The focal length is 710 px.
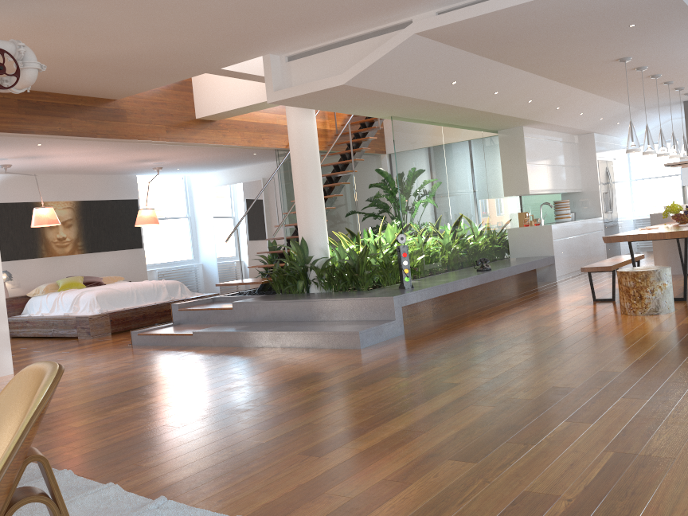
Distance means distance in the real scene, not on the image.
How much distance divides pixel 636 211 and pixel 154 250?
9.51 metres

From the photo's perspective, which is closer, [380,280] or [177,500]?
[177,500]

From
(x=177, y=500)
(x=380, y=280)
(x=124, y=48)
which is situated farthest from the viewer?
(x=380, y=280)

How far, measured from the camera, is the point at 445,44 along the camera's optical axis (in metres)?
6.01

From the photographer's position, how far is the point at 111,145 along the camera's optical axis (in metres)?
8.68

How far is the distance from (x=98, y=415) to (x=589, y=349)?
337 centimetres

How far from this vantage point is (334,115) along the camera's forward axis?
10.9 meters

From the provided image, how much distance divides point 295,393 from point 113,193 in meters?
8.38

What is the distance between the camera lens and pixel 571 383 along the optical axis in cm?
410

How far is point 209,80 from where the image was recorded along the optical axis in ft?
27.9

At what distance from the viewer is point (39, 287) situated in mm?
10259

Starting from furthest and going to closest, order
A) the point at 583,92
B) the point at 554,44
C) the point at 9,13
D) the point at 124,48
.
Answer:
1. the point at 583,92
2. the point at 554,44
3. the point at 124,48
4. the point at 9,13

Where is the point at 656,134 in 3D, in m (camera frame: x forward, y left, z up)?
(13.75, -6.18, 2.43)

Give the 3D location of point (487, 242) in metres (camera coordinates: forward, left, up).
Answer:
(9.82, -2.01, 0.22)

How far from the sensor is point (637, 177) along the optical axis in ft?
46.5

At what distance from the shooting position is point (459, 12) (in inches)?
210

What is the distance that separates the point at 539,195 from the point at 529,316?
5118 mm

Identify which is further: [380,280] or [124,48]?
[380,280]

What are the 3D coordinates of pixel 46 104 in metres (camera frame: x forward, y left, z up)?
(7.12, 2.97, 1.54)

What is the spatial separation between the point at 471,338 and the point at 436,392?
182 cm

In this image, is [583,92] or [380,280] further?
[583,92]

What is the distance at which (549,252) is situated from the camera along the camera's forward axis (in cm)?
1004

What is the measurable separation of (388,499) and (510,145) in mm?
8305
